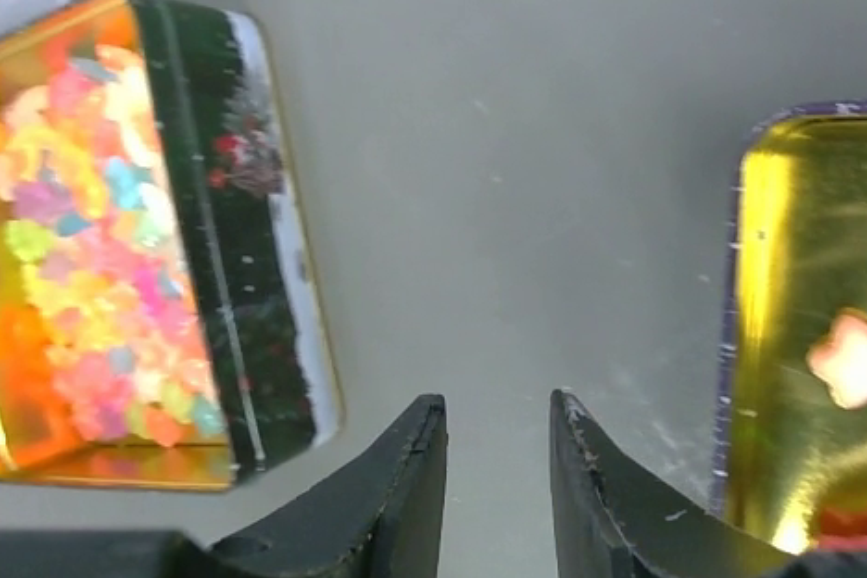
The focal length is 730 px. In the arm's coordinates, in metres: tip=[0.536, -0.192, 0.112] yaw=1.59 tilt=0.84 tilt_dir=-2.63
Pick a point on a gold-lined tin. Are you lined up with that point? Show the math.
Gold-lined tin: pixel (827, 175)
Going straight down, the gripper lands at: (630, 337)
Offset right in the image ≈ 0.054 m
Offset up in the image ≈ 0.049 m
Image right, in the arm's axes = (cos(yaw), sin(yaw)) = (cos(1.59), sin(1.59)) = (-0.019, 1.000)
Image up, in the arm's axes = (-sin(yaw), cos(yaw)) = (-1.000, -0.019)
Move = offset right × image right + offset up × image up = 0.054 × (-0.019, 1.000) + 0.049 × (-1.000, -0.019) = (-0.050, 0.053) m
Target = tip + move = (0.536, -0.192) + (-0.050, 0.053) = (0.486, -0.139) m
Distance to move = √((-0.050)² + 0.053²) = 0.073 m
Lined up (within 0.02 m)? 0.073 ≥ 0.02, so no
